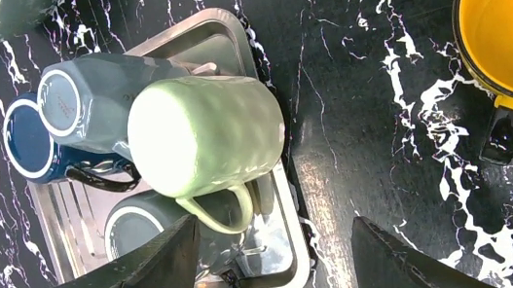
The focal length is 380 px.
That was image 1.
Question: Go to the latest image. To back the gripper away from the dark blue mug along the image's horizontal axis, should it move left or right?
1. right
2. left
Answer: 1.

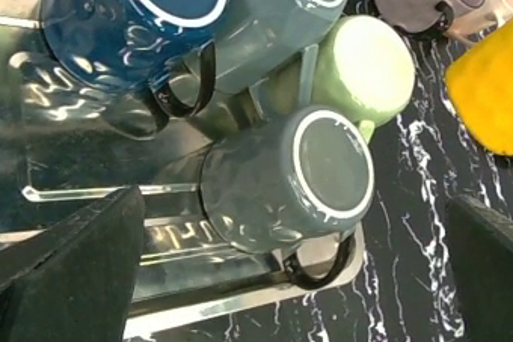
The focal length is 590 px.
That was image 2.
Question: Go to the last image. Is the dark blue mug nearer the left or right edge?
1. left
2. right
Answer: 1.

